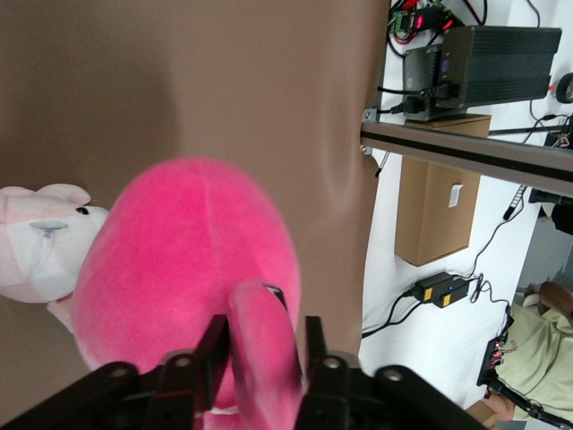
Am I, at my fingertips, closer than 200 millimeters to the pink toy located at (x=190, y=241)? Yes.
